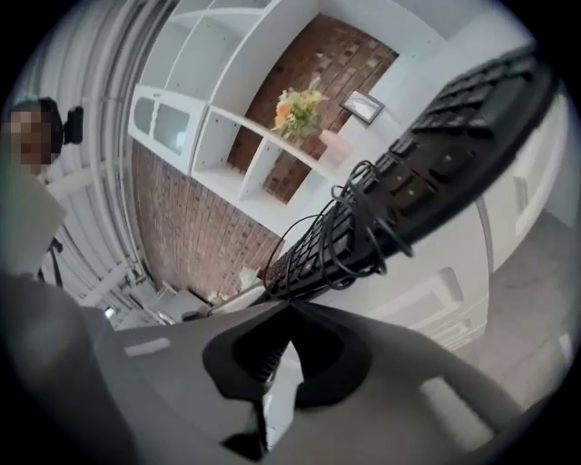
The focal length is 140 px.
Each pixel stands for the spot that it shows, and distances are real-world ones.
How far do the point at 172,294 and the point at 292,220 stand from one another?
301.9 centimetres

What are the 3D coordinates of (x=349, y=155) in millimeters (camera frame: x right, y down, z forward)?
(200, -265, 416)

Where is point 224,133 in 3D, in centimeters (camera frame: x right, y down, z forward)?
(-27.8, -41.1, 46.7)

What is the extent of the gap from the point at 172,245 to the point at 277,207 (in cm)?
148.0

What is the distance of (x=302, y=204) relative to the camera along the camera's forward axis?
25.71 inches

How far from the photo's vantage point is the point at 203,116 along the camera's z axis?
1.085ft

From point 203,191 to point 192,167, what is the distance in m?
0.455

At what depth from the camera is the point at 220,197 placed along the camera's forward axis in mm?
842

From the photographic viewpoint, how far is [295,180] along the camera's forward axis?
0.688 meters

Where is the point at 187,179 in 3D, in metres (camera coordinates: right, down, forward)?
(-0.751, -0.387, 0.819)

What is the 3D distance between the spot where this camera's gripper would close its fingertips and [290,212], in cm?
57.3

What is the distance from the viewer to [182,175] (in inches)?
31.94

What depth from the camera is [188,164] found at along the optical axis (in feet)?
1.403

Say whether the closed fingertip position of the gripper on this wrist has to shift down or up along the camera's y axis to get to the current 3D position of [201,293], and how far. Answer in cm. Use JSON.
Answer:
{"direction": "down", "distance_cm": 84.6}

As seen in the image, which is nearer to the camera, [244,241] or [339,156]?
[339,156]

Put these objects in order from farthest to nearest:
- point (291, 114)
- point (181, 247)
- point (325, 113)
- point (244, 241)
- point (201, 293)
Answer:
point (201, 293), point (181, 247), point (244, 241), point (325, 113), point (291, 114)

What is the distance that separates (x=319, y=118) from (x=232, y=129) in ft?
1.243

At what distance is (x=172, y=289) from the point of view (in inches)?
82.43

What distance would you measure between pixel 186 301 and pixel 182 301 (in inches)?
2.64

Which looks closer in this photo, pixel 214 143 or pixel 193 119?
pixel 193 119

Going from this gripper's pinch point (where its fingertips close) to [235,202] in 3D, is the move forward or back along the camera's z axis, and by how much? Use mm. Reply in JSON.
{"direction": "forward", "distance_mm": 382}

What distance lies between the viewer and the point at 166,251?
140.6 cm

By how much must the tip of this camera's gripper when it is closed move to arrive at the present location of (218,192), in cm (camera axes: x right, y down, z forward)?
(-27.3, -20.9, 37.3)

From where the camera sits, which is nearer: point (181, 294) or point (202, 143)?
point (202, 143)

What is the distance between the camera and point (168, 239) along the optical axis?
4.119 ft

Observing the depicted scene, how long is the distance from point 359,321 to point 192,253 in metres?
1.619

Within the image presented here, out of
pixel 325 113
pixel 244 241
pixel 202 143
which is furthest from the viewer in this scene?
pixel 244 241
